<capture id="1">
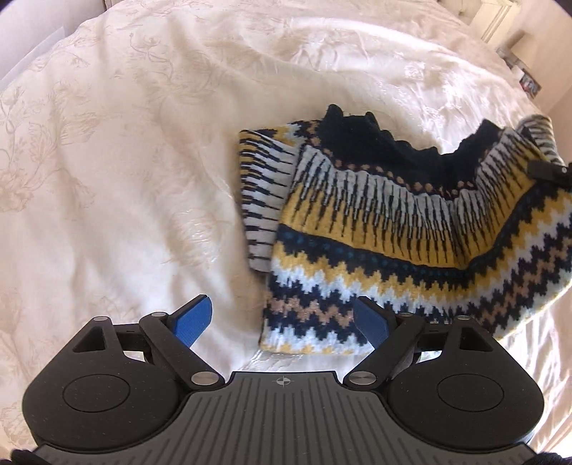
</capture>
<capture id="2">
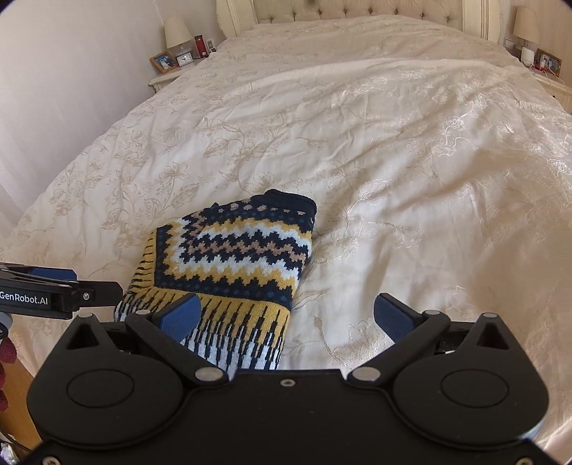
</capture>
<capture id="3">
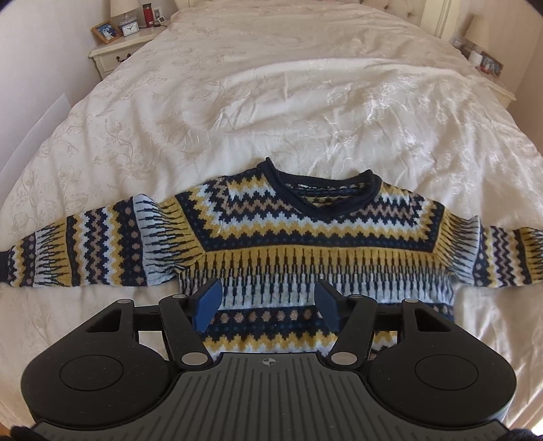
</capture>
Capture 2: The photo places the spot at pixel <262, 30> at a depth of 1196 mm.
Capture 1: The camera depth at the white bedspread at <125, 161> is 212 mm.
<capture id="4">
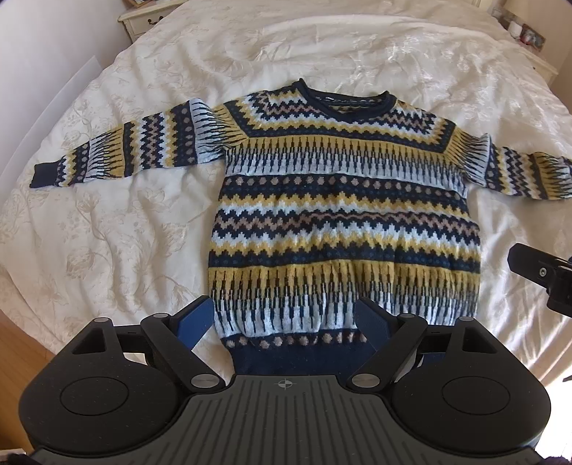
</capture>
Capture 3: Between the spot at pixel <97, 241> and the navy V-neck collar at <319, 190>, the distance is 333 mm.
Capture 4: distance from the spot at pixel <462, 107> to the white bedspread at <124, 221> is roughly 720 mm
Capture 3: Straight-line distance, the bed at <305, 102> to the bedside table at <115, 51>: 1445 mm.
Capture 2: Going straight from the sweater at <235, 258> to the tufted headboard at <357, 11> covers 1664 mm.
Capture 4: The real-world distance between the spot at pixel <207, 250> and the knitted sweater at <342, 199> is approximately 192 mm.
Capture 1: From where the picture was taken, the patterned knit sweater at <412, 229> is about 250 mm away.
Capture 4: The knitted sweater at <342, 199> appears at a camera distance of 344 mm.
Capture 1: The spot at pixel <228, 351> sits 188 mm from the camera.
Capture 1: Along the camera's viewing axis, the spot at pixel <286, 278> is 205 mm out.
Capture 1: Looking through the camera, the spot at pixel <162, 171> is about 220 mm away.
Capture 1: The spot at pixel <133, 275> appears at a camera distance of 186 mm.
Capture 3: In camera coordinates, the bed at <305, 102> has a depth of 535 mm.
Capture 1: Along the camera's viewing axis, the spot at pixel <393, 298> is 221 mm out.
